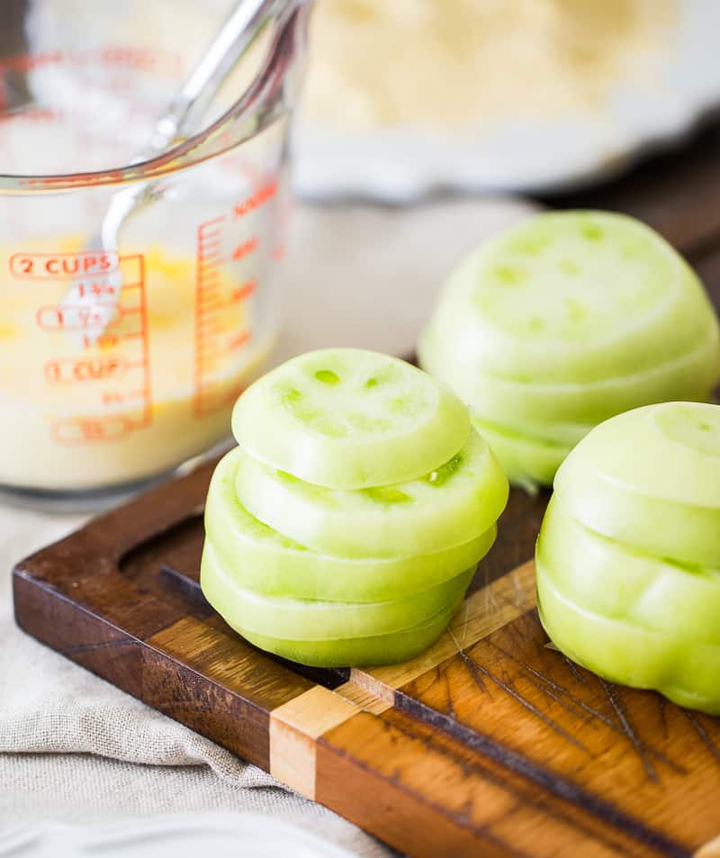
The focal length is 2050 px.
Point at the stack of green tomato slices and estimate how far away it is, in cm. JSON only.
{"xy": [349, 510], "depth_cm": 50.3}
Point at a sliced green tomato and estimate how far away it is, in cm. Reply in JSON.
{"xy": [313, 569], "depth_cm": 50.5}
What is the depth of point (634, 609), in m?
0.505
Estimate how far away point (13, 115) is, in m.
0.716
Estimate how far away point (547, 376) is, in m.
0.594
